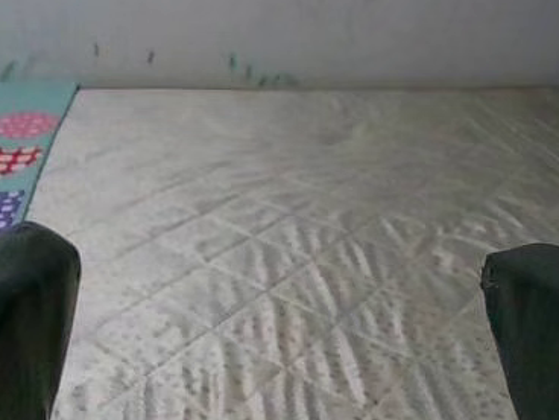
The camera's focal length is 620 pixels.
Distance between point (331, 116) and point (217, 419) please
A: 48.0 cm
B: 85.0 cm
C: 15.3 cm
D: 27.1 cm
B

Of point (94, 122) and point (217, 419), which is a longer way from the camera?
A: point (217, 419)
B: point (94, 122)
B

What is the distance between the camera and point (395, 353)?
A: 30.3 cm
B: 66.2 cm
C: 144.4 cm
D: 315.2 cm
B

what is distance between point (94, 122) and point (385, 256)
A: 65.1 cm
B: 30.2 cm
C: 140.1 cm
A

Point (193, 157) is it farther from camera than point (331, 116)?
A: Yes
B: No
B

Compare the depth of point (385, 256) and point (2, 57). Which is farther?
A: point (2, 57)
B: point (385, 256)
A

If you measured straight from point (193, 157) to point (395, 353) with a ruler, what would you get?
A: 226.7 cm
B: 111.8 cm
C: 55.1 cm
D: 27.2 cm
C

